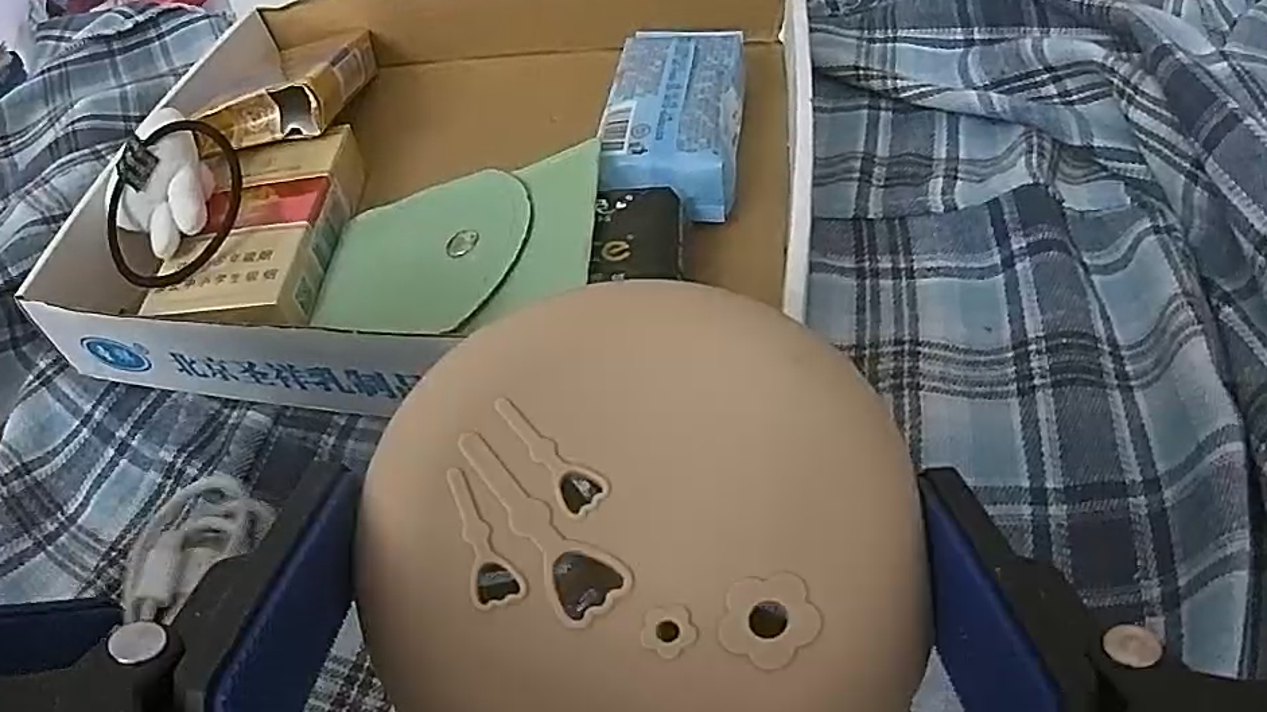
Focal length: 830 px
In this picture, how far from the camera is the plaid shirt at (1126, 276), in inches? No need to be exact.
8 in.
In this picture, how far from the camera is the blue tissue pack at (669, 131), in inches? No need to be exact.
10 in.
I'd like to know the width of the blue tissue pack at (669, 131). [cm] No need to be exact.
4 cm.
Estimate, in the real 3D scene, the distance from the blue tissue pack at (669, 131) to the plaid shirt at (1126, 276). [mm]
141 mm.
